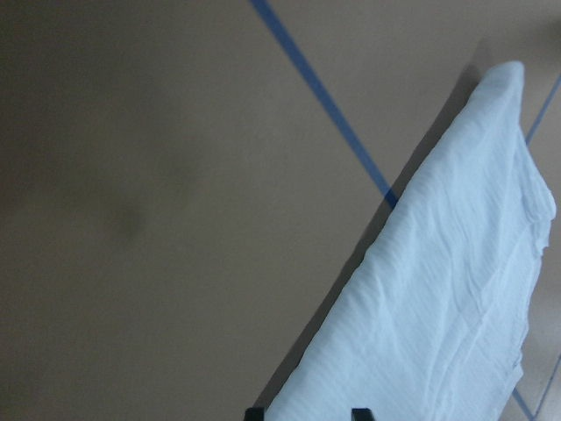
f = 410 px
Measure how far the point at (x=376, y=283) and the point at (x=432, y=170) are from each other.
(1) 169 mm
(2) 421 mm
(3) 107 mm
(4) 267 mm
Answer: 3
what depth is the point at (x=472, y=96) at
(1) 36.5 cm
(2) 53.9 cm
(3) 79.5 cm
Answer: 1
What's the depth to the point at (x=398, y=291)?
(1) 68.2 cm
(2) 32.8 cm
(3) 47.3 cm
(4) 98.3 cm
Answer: 2
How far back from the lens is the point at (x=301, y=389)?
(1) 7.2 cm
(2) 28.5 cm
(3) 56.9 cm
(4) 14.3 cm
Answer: 2
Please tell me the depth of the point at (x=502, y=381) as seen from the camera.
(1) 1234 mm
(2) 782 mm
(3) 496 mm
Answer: 3
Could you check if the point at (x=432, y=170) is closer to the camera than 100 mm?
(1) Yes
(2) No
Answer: 2
